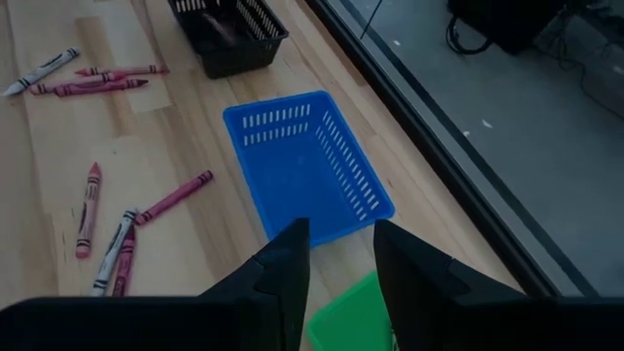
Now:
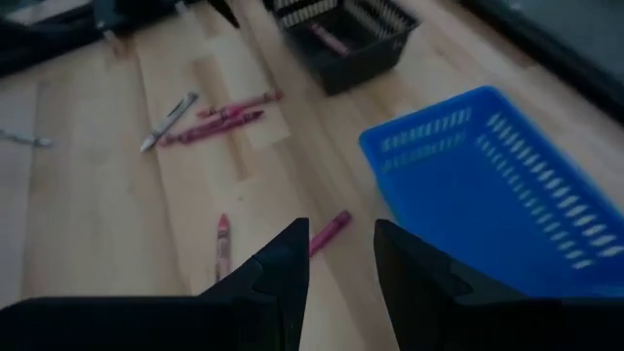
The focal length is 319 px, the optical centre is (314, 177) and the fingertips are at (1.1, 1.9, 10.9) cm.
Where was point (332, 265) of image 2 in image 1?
[193, 211]
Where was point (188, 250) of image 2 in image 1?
[54, 191]
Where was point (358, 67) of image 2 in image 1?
[237, 59]
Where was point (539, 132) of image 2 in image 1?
[349, 129]
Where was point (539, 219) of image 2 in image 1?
[347, 194]
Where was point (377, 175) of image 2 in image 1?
[236, 147]
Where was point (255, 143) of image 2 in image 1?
[136, 107]
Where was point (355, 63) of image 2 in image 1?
[234, 55]
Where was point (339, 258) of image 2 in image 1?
[199, 207]
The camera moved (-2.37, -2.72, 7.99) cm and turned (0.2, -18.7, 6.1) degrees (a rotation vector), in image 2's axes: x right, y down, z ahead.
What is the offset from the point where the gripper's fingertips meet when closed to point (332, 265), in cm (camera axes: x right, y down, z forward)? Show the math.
In image 1: (193, 211)
Lens distortion: small
Corrected for the turn = (193, 211) rotated by (-0.2, 18.7, -6.1) degrees = (306, 216)
Disparity in y = 216 - 265 = -49 px
Pixels from centre = 216 - 177 = 39 px
Depth = (focal length * move down - pixels from centre * move ahead) / disparity = (319 * (-2.72) - 39 * 7.99) / (-49) = (-867.68 - 311.61) / (-49) = -1179.29 / (-49) = 24.1 cm
Right of the camera = (x - centre x) * depth / focal length = (332 - 314) * 24.1 / 319 = 1.4 cm
Down from the camera = (y - centre y) * depth / focal length = (265 - 177) * 24.1 / 319 = 6.6 cm
Offset = (right, down, depth) - fingertips = (1.4, 6.6, 24.1) - (1.1, 1.9, 10.9) = (0.3, 4.7, 13.2) cm
Would the fingertips close on that exact spot? no
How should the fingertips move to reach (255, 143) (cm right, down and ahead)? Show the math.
In image 1: (136, 107)
Lens distortion: small
Corrected for the turn = (136, 107) rotated by (-0.2, 18.7, -6.1) degrees = (250, 128)
Disparity in y = 128 - 143 = -15 px
Pixels from centre = 128 - 177 = -49 px
Depth = (focal length * move down - pixels from centre * move ahead) / disparity = (319 * (-2.72) - (-49) * 7.99) / (-15) = (-867.68 - (-391.51)) / (-15) = -476.17 / (-15) = 31.7 cm
Right of the camera = (x - centre x) * depth / focal length = (255 - 314) * 31.7 / 319 = -5.9 cm
Down from the camera = (y - centre y) * depth / focal length = (143 - 177) * 31.7 / 319 = -3.4 cm
Offset = (right, down, depth) - fingertips = (-5.9, -3.4, 31.7) - (1.1, 1.9, 10.9) = (-7.0, -5.3, 20.8) cm
Would the fingertips close on that exact spot? no
